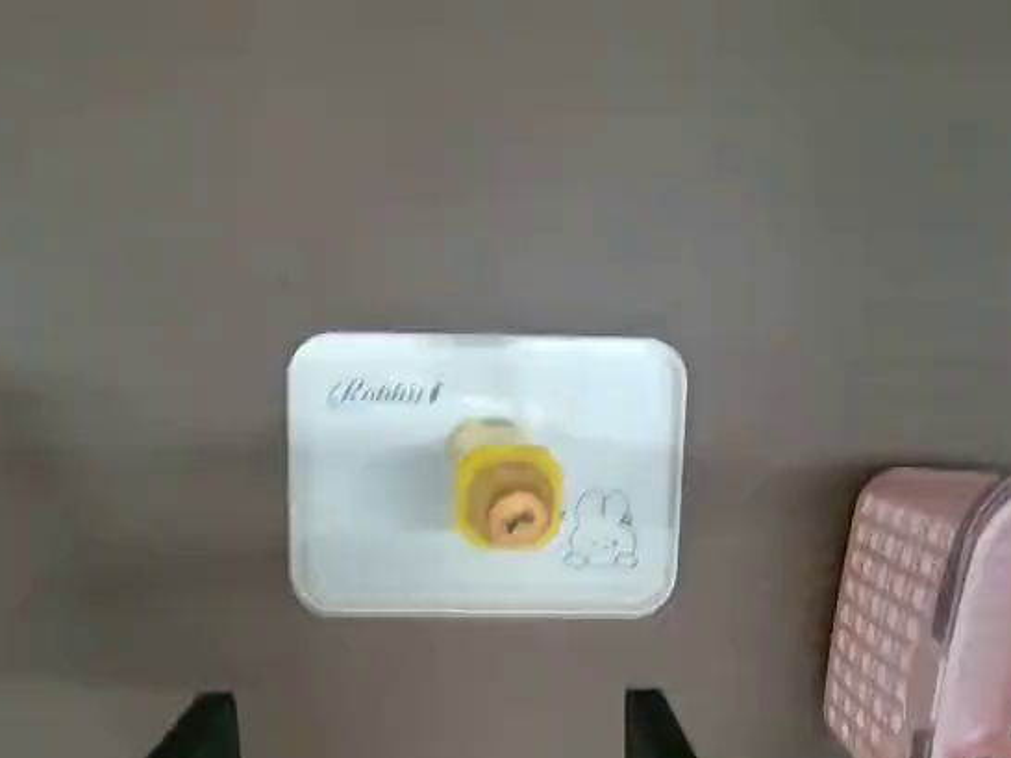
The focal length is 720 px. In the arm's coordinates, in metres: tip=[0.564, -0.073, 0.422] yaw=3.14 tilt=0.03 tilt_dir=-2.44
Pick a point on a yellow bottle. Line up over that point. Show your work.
Yellow bottle: pixel (508, 480)
Spot straight below the gripper: (453, 502)
Offset right in the picture ≈ 0.029 m
Offset up in the picture ≈ 0.016 m
Picture right, in the arm's axes = (cos(yaw), sin(yaw)) = (cos(3.14), sin(3.14)) = (-1.000, 0.002)
Picture up, in the arm's axes = (-sin(yaw), cos(yaw)) = (-0.002, -1.000)
Move = offset right × picture right + offset up × picture up = 0.029 × (-1.000, 0.002) + 0.016 × (-0.002, -1.000) = (-0.029, -0.016) m
New position = tip + move = (0.564, -0.073) + (-0.029, -0.016) = (0.535, -0.089) m
Distance to move = √((-0.029)² + (-0.016)²) = 0.033 m
Already lined up (within 0.02 m)? 0.033 ≥ 0.02, so no
